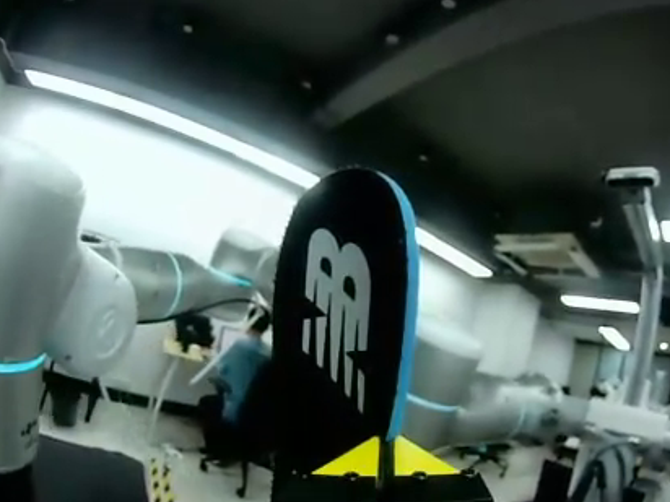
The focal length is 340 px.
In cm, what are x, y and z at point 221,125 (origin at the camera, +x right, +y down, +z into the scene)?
(-98.3, -108.7, 270.3)

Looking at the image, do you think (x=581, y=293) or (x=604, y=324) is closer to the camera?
(x=581, y=293)

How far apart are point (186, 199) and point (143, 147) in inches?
26.94

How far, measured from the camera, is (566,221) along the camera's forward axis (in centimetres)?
330.4

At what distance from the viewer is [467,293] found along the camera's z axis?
4.556 metres

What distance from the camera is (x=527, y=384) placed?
1.635ft

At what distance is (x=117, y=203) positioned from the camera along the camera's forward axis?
8.558ft

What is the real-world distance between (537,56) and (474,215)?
2.485 m

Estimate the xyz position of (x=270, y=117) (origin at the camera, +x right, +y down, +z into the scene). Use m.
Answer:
(-0.620, -1.242, 2.991)

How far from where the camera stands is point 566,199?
307.7cm

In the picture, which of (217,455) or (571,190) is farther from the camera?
(571,190)

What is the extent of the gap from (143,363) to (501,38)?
139.63 inches

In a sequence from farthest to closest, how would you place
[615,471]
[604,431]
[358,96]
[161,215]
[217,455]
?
[161,215] → [358,96] → [217,455] → [604,431] → [615,471]

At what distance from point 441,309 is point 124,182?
3.963 metres

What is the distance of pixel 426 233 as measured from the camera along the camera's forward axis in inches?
145.00

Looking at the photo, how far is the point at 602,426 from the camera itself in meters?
0.425

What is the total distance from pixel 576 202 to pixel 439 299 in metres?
2.147

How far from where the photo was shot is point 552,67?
1811 millimetres

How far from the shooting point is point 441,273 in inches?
170.38

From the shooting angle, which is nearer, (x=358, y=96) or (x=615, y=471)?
(x=615, y=471)

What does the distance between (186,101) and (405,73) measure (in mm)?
1839

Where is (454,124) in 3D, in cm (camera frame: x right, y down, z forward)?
(105.2, -122.0, 291.8)

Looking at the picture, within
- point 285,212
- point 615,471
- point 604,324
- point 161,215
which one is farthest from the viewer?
point 604,324
